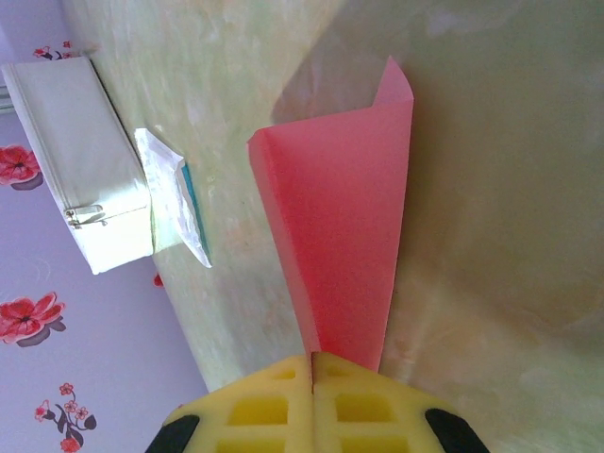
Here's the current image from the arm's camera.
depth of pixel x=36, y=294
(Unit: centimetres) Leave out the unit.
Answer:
63.3
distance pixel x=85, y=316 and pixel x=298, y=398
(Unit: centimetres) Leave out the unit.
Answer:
72.3
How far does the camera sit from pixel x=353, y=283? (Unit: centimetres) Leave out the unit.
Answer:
11.6
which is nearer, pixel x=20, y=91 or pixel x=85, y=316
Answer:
pixel x=20, y=91
